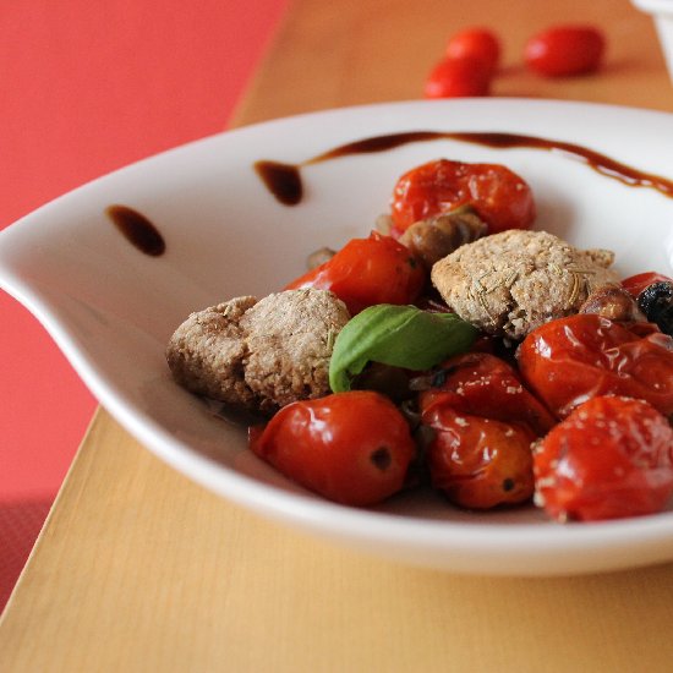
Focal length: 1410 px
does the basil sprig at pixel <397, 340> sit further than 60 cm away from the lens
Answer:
No.
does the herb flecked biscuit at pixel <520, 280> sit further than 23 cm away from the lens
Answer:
Yes.
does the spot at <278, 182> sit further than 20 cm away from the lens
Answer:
Yes.
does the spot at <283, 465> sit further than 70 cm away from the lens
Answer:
No.
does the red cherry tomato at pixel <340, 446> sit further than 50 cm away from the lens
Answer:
No.
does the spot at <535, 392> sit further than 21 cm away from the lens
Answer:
Yes.
